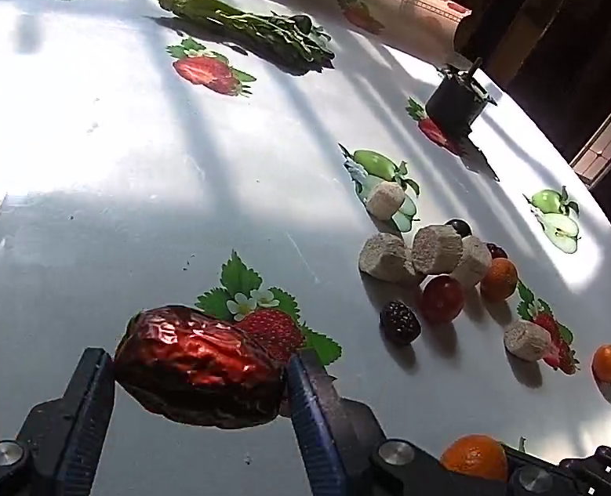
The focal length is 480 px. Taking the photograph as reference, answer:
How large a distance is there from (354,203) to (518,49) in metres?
1.272

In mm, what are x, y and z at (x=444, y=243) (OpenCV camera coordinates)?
(86, -2, 290)

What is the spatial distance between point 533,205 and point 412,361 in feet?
1.087

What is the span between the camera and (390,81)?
1.789ft

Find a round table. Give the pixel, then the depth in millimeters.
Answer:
(124,175), 263 millimeters

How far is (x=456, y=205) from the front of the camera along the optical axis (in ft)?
1.387

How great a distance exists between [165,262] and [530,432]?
0.265 meters

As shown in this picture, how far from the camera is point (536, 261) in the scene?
436 mm

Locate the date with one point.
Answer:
(198, 369)

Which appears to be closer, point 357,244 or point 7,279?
point 7,279

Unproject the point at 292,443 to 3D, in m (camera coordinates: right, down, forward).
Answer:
(-0.003, 0.090, 0.211)

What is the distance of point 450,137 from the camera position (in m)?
0.520

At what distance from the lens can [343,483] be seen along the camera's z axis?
76 millimetres

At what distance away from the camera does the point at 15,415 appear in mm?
157

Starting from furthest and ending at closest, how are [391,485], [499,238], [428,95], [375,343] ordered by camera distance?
[428,95] → [499,238] → [375,343] → [391,485]

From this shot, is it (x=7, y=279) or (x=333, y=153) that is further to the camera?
(x=333, y=153)

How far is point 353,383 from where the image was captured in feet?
0.815

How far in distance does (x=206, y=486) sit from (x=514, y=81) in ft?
4.844

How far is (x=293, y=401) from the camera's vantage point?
111 millimetres
